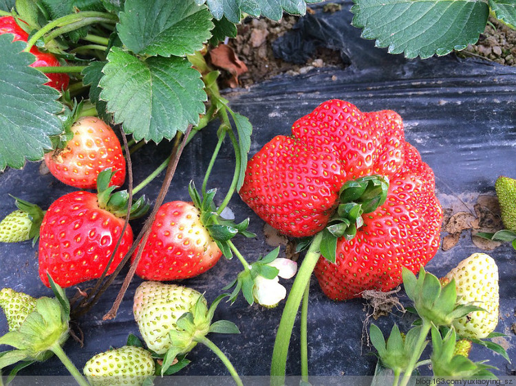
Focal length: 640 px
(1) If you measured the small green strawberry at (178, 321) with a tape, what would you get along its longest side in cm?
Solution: 5.5
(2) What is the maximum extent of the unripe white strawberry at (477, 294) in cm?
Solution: 3.3
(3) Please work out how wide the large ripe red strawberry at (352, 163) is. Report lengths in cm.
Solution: 7.5
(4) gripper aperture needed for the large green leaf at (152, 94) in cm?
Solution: 4.3
